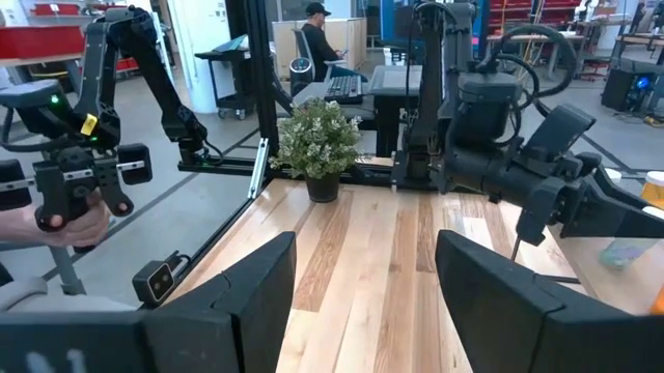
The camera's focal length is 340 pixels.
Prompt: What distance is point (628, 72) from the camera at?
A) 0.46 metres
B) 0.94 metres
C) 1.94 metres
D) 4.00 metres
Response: D

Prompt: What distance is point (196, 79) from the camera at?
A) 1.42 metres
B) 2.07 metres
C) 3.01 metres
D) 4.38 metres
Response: D

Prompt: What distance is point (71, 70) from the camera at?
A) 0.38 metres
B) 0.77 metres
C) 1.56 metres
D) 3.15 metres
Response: D

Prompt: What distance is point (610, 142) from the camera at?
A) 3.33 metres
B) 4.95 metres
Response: A

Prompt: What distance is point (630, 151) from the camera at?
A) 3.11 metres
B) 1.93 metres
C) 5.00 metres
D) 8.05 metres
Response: A

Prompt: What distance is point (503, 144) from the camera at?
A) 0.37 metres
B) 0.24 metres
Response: A

